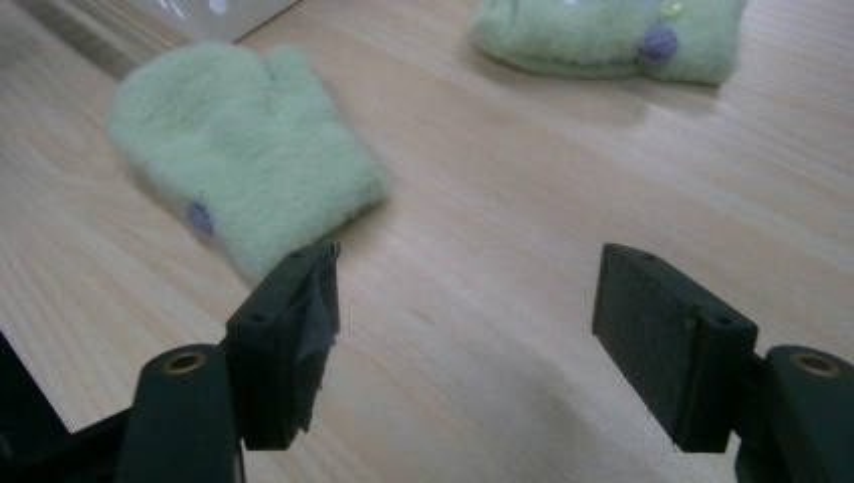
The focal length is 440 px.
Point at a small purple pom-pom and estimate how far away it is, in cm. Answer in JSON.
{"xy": [659, 43], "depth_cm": 17.4}
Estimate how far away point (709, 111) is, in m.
0.178
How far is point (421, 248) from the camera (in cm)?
15.7
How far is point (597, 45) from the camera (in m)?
0.176
